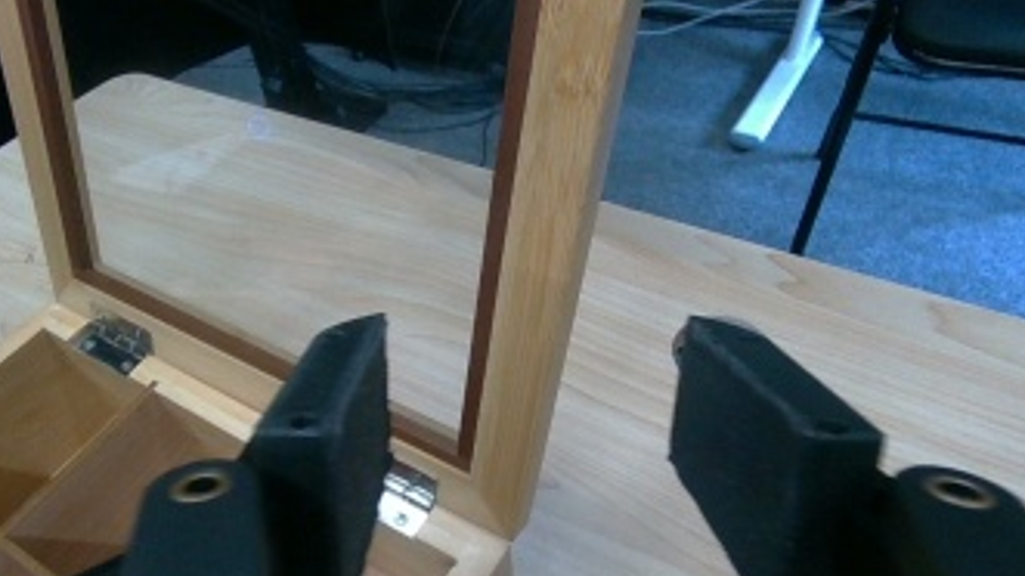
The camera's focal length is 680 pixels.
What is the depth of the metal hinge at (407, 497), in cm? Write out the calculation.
Physical size ≈ 1.9 cm
Endpoints: (392, 528), (420, 472)
Size in the image = √((420 − 392)² + (528 − 472)²) = 63 px
Distance from the camera = focal length × physical size / size in the image = 680 × 1.9 / 63 = 20.5 cm
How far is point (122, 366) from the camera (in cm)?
26.4
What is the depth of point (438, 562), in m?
0.21
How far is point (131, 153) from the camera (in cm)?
25.6
